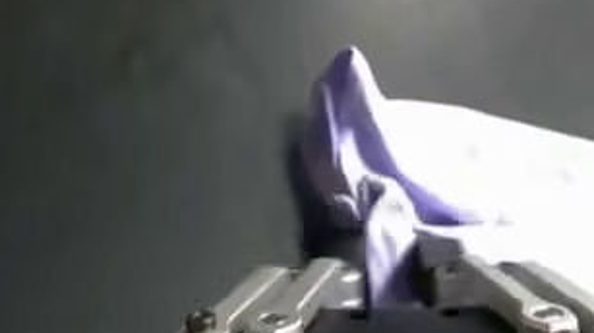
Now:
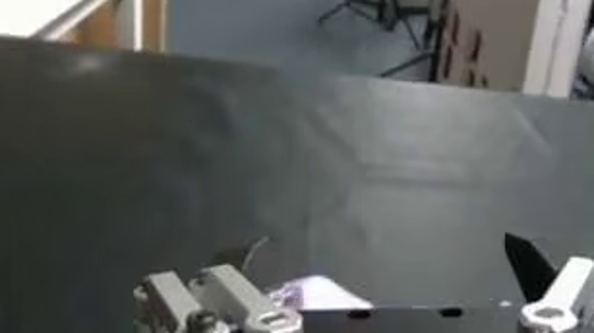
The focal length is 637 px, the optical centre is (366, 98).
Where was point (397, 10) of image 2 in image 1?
out of view
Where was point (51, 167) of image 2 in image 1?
out of view
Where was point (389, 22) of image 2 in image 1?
out of view
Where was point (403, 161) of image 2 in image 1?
out of view
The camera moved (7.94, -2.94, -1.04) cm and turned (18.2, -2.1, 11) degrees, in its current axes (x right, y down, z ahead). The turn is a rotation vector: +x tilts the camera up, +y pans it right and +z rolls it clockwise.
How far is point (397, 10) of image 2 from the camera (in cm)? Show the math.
In image 1: out of view, so can't triangulate
Depth by eye ≈ 365.8 cm
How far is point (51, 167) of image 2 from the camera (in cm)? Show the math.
In image 1: out of view, so can't triangulate
Depth by eye ≈ 41.5 cm
